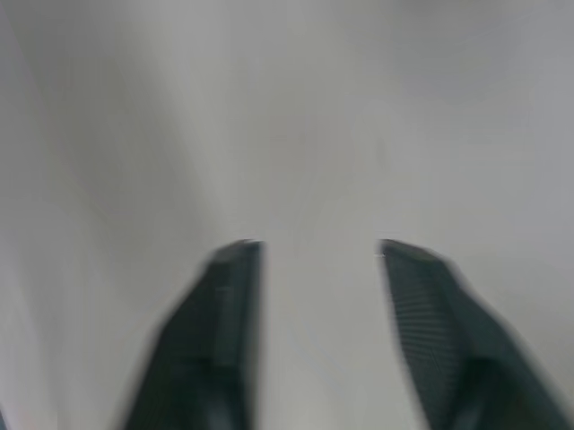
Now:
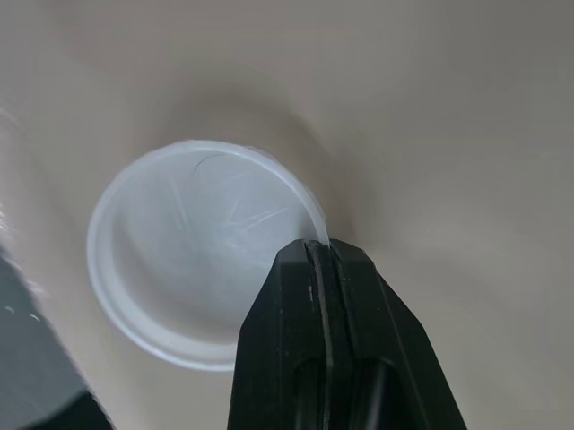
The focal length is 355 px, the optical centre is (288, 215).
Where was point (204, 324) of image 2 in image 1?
out of view
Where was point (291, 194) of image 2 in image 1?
out of view
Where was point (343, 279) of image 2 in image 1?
out of view
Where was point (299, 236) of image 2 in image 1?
out of view
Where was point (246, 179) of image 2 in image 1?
out of view
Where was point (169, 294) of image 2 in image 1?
out of view
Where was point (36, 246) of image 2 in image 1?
out of view
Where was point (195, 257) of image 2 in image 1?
out of view
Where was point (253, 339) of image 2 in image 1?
on the gripper
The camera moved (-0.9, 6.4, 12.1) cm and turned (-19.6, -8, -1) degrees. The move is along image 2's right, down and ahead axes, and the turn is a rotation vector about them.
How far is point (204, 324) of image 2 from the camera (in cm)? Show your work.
Match in image 1: out of view, so can't triangulate
Estimated depth ≈ 10.9 cm
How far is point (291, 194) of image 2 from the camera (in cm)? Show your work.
Match in image 1: out of view, so can't triangulate
Estimated depth ≈ 9.6 cm
